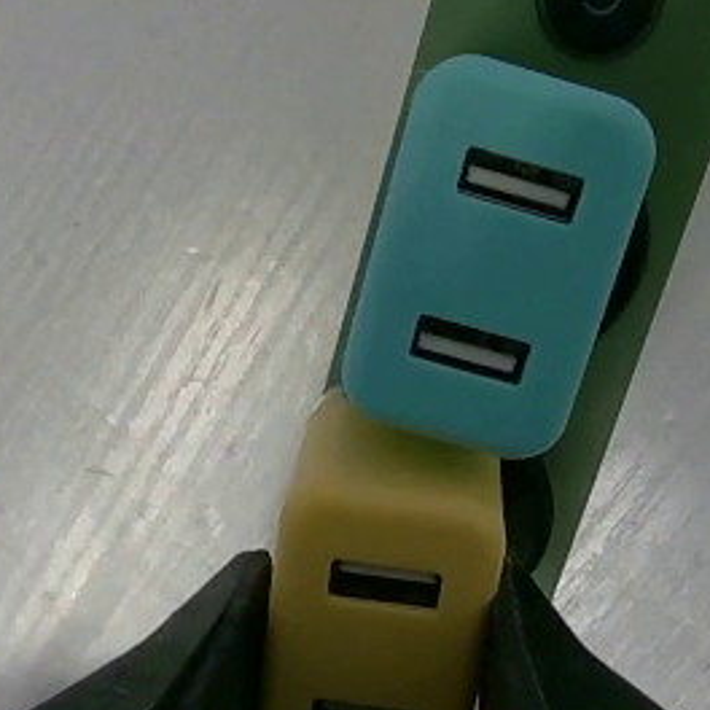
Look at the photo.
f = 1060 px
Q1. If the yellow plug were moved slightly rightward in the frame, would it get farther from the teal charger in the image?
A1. no

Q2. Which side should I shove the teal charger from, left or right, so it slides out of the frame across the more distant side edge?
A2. right

